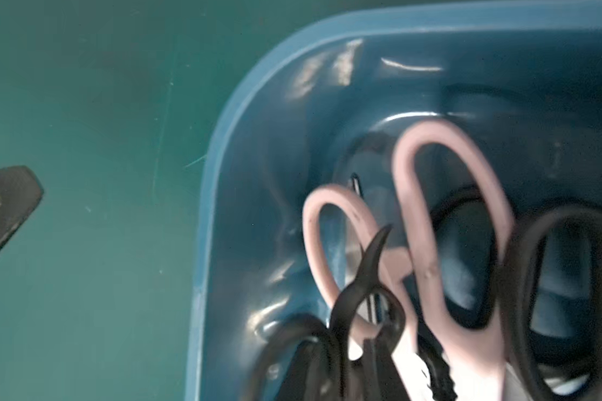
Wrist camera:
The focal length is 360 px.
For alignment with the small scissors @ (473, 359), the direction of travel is right.
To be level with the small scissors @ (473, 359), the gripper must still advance 1.2 cm.
